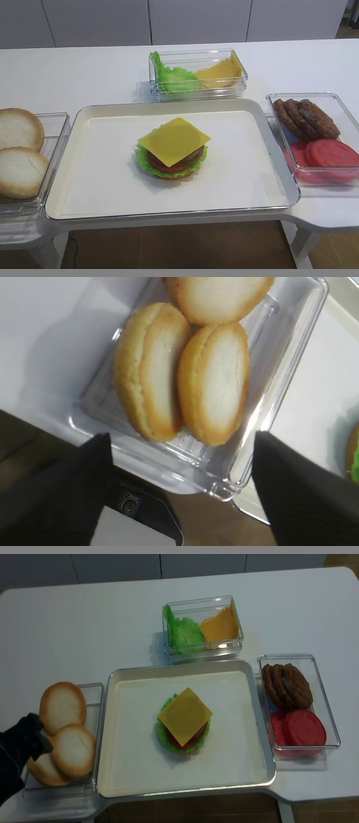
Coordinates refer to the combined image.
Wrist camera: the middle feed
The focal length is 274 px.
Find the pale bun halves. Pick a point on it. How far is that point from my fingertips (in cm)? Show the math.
Where the fingertips would meet: pixel (182, 461), depth ≈ 12.1 cm
Pale bun halves: pixel (185, 377), depth ≈ 17.8 cm
Forward = object depth - fingertip depth = 17.8 - 12.1 = 5.7 cm
Right of the fingertips ≈ 0.2 cm
Down from the fingertips ≈ -4.1 cm
Straight-line distance = √(forward² + right² + down²) = √(5.7² + 0.2² + (-4.1)²) = 7.0 cm
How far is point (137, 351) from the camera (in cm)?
15.0
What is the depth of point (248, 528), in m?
1.219
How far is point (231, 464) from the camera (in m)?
0.224
